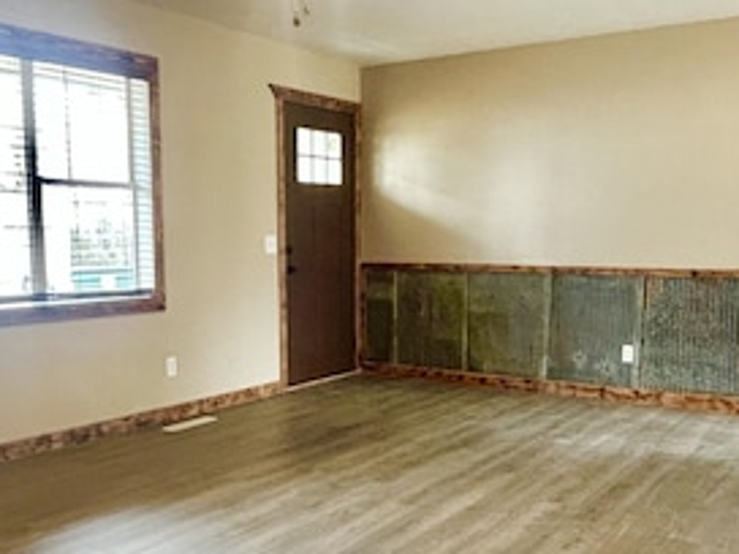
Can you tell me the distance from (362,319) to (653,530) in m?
4.07

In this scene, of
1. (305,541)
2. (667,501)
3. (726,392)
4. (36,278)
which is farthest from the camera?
(726,392)

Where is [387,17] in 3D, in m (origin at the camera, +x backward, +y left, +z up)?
(-5.37, -0.10, 1.63)

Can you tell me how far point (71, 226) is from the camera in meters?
4.61

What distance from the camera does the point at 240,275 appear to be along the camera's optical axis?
5.73 m

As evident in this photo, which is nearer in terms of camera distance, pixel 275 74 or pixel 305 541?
pixel 305 541

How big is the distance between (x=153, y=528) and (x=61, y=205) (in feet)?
7.16

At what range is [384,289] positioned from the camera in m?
6.91

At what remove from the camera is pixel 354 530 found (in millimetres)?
3154

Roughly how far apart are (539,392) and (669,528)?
2.90 meters

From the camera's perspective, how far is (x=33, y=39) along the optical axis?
173 inches

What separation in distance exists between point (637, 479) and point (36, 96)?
374cm

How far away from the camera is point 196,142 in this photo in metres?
5.38

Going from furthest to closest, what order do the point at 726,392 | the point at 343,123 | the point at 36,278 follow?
the point at 343,123 → the point at 726,392 → the point at 36,278

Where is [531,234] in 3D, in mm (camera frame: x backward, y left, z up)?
(-6271, -1221, 292)

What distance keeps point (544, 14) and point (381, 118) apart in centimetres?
184

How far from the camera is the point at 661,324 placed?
18.8ft

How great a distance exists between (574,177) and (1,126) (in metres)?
3.88

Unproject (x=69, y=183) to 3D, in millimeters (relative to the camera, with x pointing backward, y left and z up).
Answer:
(-4601, 1720, 516)

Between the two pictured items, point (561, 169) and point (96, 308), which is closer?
point (96, 308)

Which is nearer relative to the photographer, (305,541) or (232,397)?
(305,541)

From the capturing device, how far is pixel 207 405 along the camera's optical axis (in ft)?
17.7

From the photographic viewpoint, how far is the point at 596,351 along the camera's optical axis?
5.95m
